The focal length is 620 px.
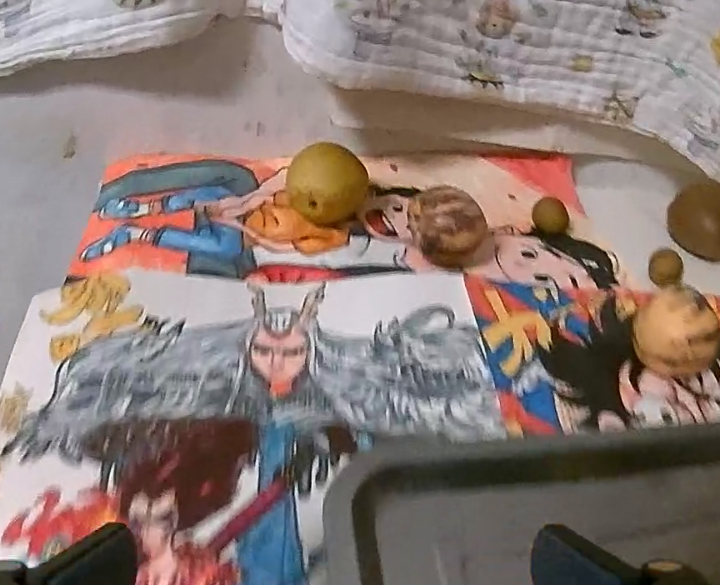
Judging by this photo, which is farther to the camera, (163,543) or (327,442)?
(327,442)

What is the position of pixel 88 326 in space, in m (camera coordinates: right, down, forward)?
(-0.142, 0.015, 0.301)

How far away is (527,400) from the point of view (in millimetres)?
304

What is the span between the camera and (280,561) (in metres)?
0.222

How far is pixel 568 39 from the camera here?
41.2 centimetres

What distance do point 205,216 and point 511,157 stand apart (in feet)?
0.822

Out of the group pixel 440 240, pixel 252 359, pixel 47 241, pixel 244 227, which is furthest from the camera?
pixel 47 241

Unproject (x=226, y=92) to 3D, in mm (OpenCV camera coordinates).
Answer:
(-97, -151, 438)

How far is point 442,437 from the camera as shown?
282 mm

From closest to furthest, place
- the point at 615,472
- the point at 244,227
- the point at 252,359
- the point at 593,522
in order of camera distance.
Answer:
the point at 593,522
the point at 615,472
the point at 252,359
the point at 244,227

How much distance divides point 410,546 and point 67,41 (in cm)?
37.6

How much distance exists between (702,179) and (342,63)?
1.224 feet

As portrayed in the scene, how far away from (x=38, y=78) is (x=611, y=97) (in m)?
0.436

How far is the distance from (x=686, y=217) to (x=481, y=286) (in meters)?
0.208

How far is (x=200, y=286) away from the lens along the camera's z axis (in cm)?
34.6

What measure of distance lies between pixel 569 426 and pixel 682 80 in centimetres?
31.0

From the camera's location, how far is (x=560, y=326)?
1.161 ft

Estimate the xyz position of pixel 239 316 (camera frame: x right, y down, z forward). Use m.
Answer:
(-0.066, 0.012, 0.332)

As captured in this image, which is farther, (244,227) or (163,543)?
(244,227)

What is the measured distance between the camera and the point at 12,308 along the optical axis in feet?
1.721

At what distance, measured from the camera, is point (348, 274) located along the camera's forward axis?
0.374 meters

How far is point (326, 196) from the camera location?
391mm
